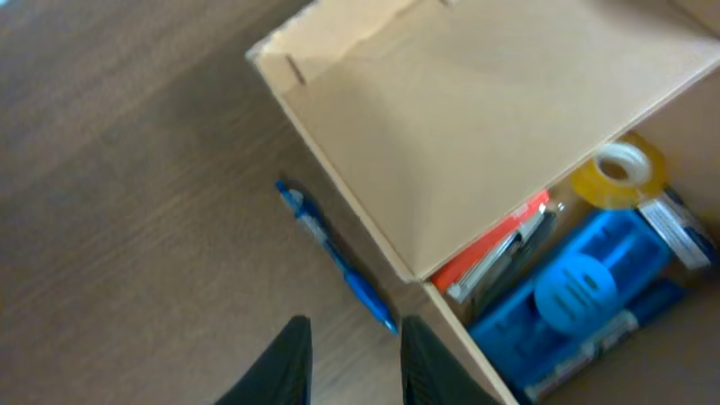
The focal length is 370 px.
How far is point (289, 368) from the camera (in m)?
0.067
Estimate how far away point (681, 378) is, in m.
0.199
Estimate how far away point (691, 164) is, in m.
0.234
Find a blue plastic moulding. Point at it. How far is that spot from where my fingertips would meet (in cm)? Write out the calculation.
Where the fingertips would meet: pixel (356, 332), depth ≈ 9.5 cm
Blue plastic moulding: pixel (609, 259), depth ≈ 24.8 cm
Ahead = object depth − fingertip depth = 24.8 − 9.5 = 15.3 cm
Right of the fingertips ≈ 17.2 cm
Down from the fingertips ≈ 0.5 cm
Distance = √(ahead² + right² + down²) = √(15.3² + 17.2² + 0.5²) = 23.0 cm
